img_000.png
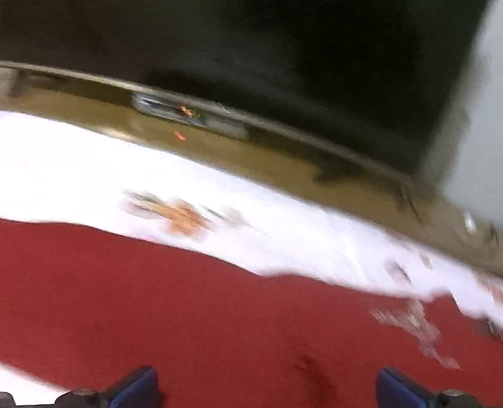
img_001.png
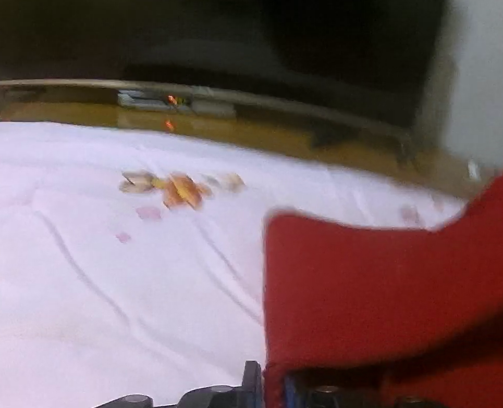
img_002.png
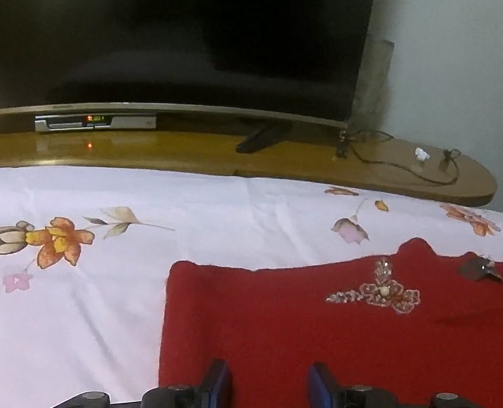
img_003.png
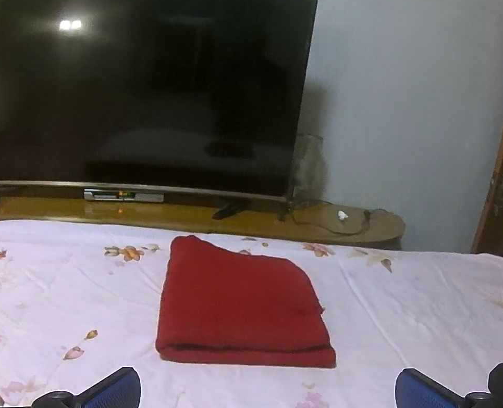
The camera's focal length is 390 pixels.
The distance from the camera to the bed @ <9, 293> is 478 millimetres.
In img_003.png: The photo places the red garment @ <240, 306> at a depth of 490 millimetres.
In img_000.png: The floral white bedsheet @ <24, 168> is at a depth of 272 millimetres.
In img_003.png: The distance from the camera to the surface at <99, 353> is 398 millimetres.
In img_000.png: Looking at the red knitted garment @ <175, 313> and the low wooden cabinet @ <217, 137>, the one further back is the low wooden cabinet.
